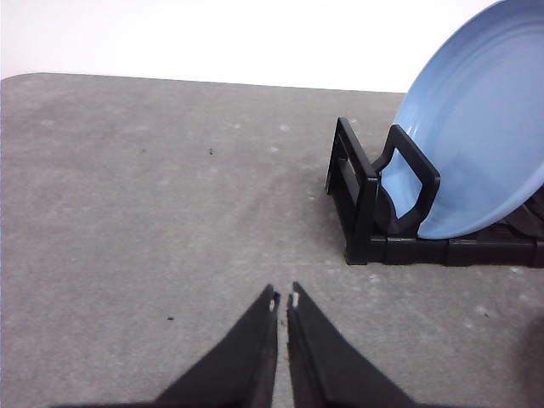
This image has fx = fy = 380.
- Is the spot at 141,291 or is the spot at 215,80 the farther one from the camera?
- The spot at 215,80.
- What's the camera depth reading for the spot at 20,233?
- Approx. 31.3cm.
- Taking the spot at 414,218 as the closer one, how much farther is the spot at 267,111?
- Approx. 29.0cm.
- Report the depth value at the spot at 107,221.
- Approx. 33.5cm.
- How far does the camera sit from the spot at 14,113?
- Approx. 51.7cm.
